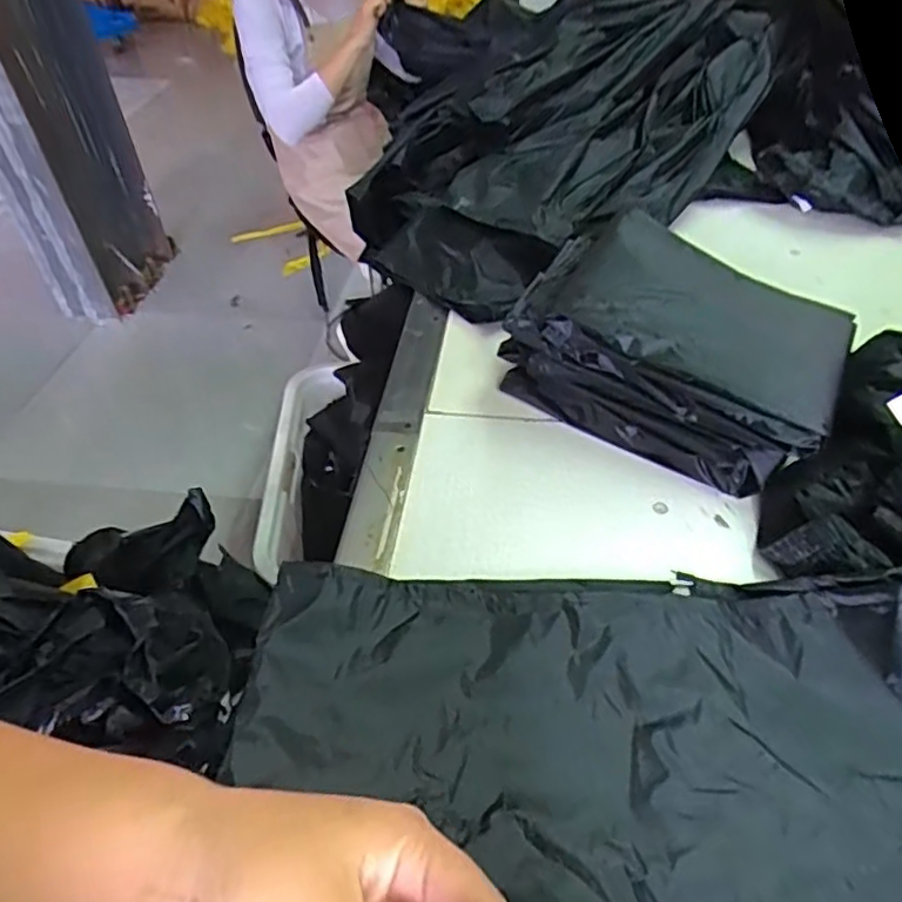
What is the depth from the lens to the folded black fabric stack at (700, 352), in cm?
70.4
